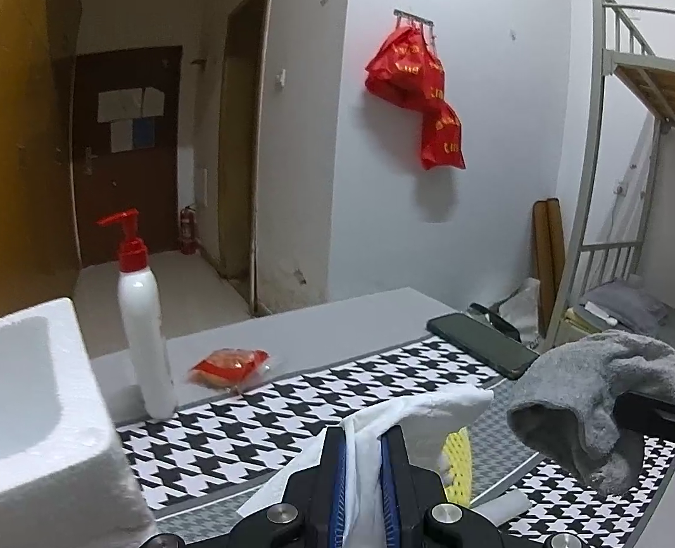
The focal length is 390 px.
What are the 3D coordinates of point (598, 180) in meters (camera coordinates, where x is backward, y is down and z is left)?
(-1.918, -0.632, -1.534)

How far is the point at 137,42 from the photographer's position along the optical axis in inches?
111.76

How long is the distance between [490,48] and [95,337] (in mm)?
2623

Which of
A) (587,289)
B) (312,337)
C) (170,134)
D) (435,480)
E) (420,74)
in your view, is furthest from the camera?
(170,134)

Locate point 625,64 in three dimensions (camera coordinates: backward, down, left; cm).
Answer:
(-92.5, -78.3, -94.8)

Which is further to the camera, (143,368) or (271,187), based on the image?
(271,187)

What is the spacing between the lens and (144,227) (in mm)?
3460

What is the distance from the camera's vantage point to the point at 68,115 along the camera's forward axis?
2638 mm

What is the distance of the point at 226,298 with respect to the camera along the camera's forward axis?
2.570 meters

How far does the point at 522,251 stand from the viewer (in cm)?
215.2

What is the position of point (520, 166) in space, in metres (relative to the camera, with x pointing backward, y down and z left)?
(-1.916, -0.624, -0.980)

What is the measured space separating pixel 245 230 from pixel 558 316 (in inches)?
85.59

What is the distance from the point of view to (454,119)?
1469 millimetres

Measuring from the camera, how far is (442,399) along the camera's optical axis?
0.124m

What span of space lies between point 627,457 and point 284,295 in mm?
1839

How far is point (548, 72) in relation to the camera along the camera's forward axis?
5.973 feet

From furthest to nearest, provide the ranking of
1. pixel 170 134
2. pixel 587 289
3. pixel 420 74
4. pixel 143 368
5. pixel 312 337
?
1. pixel 170 134
2. pixel 587 289
3. pixel 420 74
4. pixel 312 337
5. pixel 143 368

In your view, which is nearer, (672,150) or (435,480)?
(435,480)

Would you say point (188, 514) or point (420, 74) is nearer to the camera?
point (188, 514)

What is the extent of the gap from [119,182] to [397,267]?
9.526ft

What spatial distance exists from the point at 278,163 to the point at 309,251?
0.492 metres

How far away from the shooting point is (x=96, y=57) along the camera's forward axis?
105.71 inches

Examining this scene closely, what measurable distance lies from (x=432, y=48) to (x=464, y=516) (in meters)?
1.722
